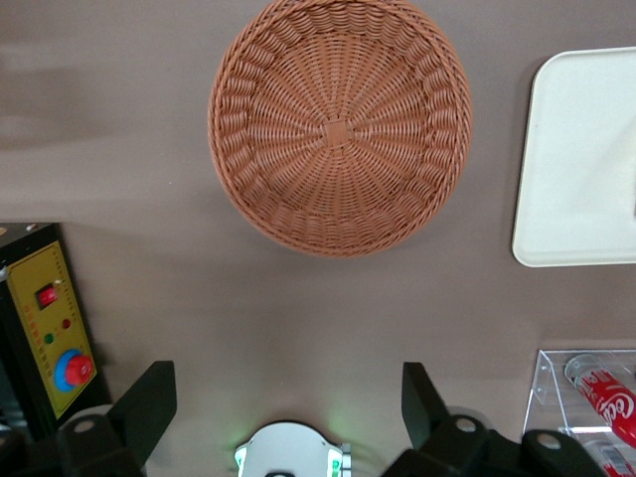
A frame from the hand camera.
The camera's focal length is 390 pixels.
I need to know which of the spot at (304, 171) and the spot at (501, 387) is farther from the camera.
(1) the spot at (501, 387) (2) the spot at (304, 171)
1
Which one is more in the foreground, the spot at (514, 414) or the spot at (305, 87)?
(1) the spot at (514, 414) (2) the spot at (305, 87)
2
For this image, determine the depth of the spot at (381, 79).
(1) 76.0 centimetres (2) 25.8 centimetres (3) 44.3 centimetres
3
